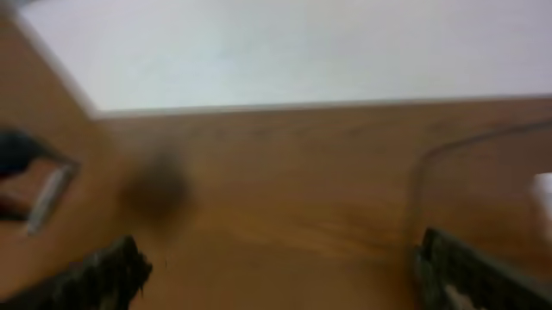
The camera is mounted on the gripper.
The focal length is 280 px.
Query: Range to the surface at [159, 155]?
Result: Approximately 65.6 cm.
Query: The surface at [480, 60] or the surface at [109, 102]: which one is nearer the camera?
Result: The surface at [480, 60] is closer to the camera.
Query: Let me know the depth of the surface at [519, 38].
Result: About 43.2 cm.
